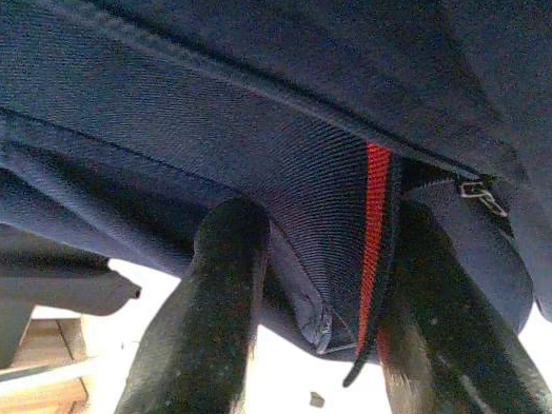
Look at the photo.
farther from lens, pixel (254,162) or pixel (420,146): Pixel (254,162)
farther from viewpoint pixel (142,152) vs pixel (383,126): Pixel (142,152)
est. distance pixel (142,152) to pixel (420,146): 6.0 cm
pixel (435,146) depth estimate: 6.8 cm
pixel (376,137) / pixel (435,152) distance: 1.1 cm
